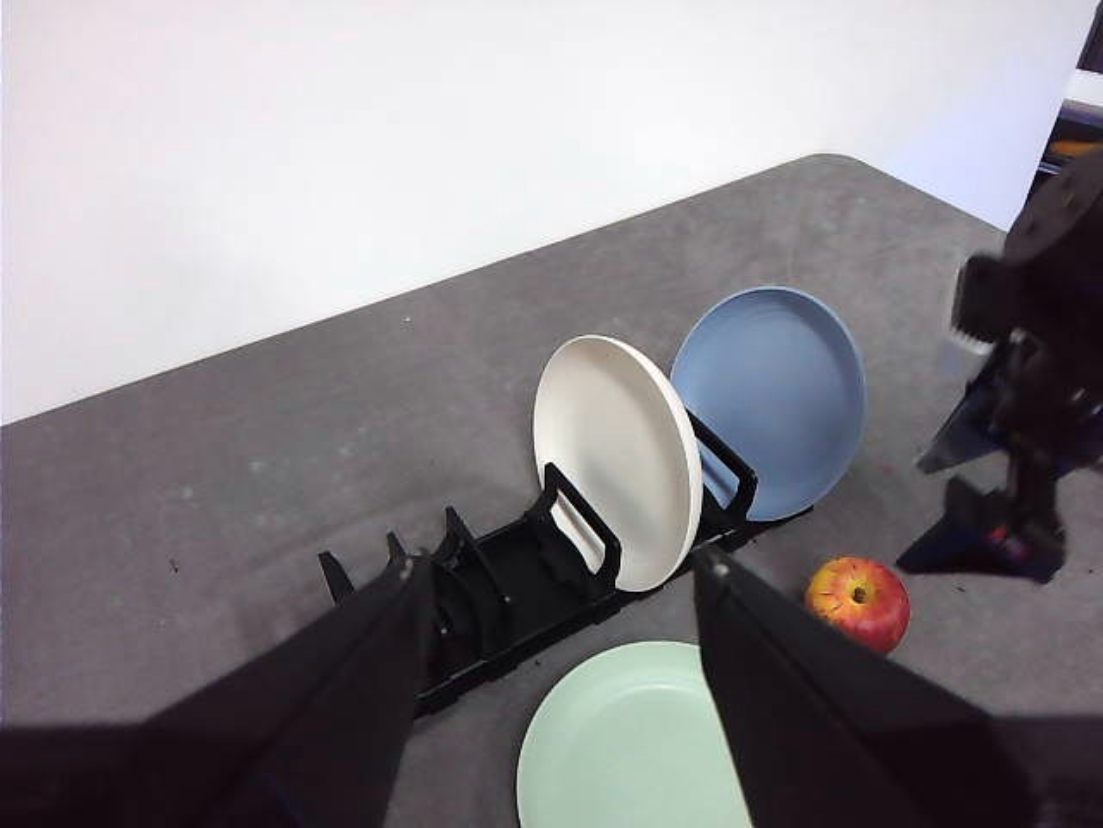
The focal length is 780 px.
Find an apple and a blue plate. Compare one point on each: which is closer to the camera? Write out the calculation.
Apple: pixel (855, 594), depth ≈ 55.9 cm
Blue plate: pixel (767, 370), depth ≈ 67.4 cm
Compare the depths: 55.9 < 67.4
Closer to the camera: apple
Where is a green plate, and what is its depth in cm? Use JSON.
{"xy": [626, 749], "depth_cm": 54.5}
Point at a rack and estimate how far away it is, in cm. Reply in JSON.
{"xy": [495, 602], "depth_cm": 61.5}
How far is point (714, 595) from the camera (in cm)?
11.5
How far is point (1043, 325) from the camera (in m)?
0.365
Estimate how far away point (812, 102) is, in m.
1.125
